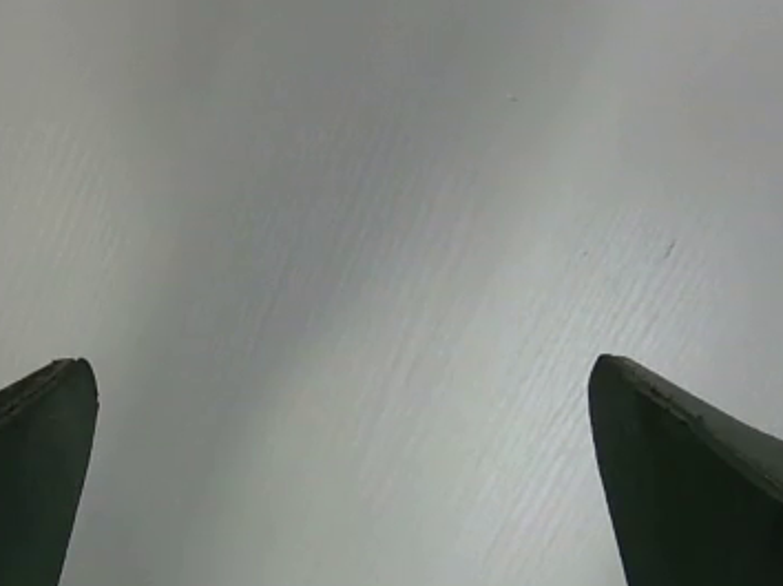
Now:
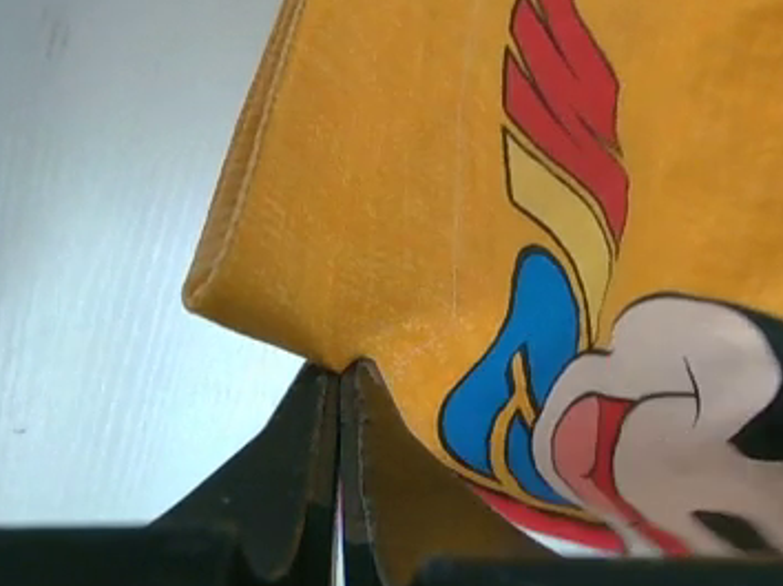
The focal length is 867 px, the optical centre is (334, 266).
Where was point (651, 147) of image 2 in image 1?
out of view
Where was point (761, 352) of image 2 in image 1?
out of view
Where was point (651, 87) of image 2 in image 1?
out of view
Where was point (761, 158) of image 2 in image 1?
out of view
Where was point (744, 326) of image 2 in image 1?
out of view
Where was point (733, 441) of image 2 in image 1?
out of view
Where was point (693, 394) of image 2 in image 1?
out of view
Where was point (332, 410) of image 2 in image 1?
on the gripper
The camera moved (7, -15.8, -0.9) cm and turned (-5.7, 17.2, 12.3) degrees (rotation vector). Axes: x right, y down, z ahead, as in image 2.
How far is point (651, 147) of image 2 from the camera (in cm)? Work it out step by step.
In image 1: out of view, so can't triangulate
Depth ≈ 33.0 cm
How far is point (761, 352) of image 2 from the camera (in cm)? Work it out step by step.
In image 1: out of view, so can't triangulate
Depth ≈ 32.8 cm
